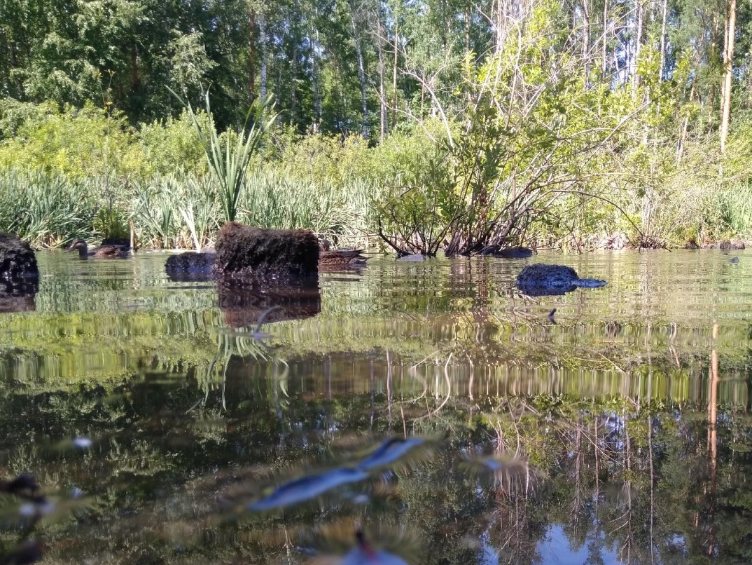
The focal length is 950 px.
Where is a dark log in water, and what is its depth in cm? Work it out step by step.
Position in the image: (266, 252)
Endpoints: (216, 249), (318, 254)
Apparent span = sqrt((318 - 216)^2 + (254 - 249)^2) = 102 px
Physical span ≈ 34.8 cm
Depth = focal length * physical span / apparent span = 950 * 34.8 / 102 = 324.1 cm
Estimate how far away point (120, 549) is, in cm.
141.0
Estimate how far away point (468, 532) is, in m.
1.429
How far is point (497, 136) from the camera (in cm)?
386.7
